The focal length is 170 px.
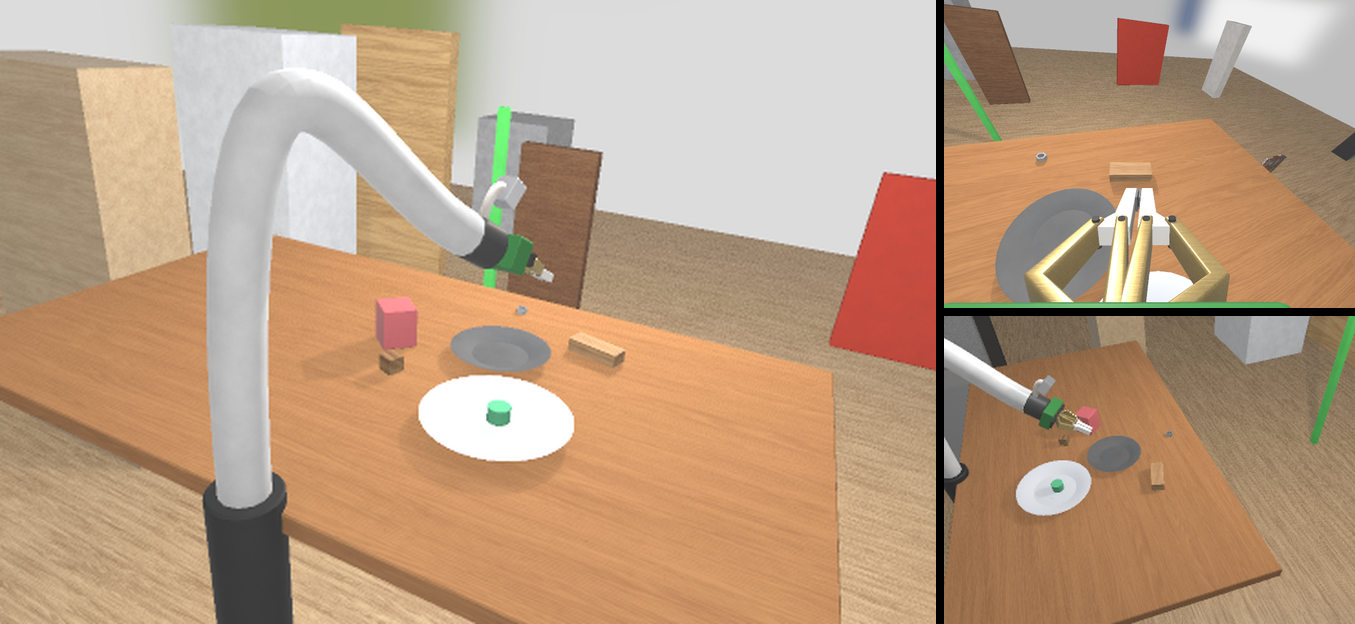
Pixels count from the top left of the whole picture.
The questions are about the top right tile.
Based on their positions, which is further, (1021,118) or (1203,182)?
(1021,118)

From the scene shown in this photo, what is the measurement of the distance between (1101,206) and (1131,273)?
0.868 feet

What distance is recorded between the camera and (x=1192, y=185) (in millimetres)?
394

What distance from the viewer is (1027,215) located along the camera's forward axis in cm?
27.8

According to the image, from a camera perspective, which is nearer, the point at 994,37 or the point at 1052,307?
the point at 1052,307

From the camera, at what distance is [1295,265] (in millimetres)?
297

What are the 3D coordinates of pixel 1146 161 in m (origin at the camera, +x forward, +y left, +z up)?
(0.430, 0.007, -0.019)

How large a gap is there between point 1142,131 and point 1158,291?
387 millimetres

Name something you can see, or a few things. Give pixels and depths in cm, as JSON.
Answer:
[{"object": "plate", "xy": [1047, 235], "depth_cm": 27.1}, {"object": "nut", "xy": [1041, 155], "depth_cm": 38.8}, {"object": "block", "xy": [1130, 172], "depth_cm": 36.6}]

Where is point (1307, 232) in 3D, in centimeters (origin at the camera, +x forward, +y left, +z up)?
(34.9, -33.1, -16.4)

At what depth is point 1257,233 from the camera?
33.2cm

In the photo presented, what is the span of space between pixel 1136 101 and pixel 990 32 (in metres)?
1.602

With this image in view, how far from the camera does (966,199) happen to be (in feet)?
0.973

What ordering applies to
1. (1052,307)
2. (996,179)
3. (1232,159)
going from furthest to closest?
(1232,159), (996,179), (1052,307)

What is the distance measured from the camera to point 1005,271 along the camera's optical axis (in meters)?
0.223

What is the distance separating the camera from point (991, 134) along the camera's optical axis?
1.411m

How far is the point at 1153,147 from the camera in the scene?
0.471 m

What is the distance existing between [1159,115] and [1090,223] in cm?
224.8
